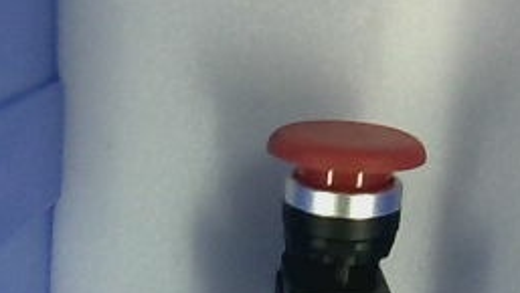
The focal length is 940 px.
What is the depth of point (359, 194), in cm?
22.9
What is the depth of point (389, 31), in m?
0.258
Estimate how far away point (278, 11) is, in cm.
25.8
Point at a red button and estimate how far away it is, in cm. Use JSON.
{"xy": [338, 154], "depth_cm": 22.5}
